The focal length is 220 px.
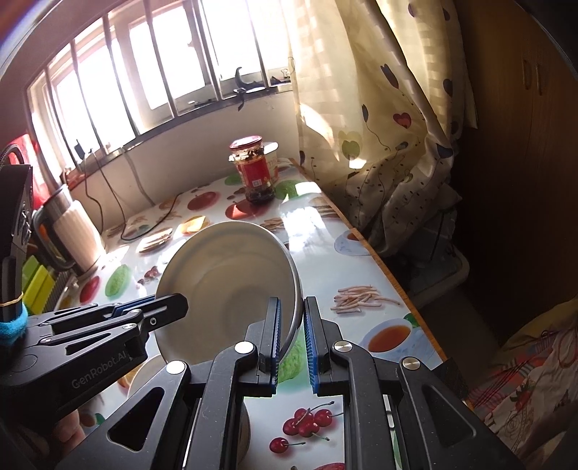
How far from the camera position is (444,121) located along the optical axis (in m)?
0.489

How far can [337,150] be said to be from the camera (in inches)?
19.31

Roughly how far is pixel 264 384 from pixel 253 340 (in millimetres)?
23

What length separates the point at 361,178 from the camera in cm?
50.4

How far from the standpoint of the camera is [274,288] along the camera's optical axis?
145mm

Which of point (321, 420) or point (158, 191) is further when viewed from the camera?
point (158, 191)

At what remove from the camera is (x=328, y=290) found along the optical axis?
0.271 m

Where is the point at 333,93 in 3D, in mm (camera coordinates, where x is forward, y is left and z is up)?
(399, -98, 334)

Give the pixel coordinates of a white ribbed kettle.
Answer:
[78,235]

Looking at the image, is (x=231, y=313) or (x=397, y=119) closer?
(x=231, y=313)

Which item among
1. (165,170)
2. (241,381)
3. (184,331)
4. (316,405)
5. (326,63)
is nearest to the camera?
(241,381)

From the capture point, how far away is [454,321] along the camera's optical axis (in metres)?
0.682

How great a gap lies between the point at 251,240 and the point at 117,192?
0.712m

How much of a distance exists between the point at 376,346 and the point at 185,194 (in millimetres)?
618

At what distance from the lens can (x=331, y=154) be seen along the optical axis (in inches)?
20.12

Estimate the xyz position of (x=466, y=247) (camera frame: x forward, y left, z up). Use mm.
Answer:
(671, -700, -5)

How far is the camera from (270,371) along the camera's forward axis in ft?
0.230

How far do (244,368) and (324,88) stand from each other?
0.530m
